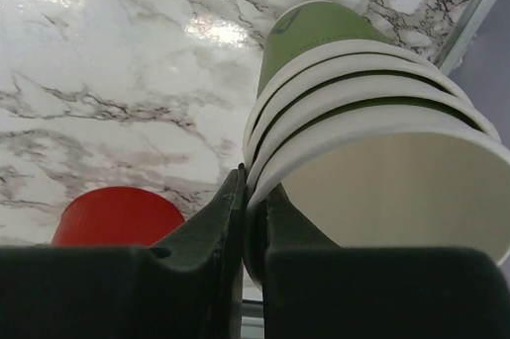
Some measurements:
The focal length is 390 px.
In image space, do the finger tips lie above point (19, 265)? yep
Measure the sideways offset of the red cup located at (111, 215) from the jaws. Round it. 11 cm left
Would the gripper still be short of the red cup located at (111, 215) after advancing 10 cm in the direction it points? nope
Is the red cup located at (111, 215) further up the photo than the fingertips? nope
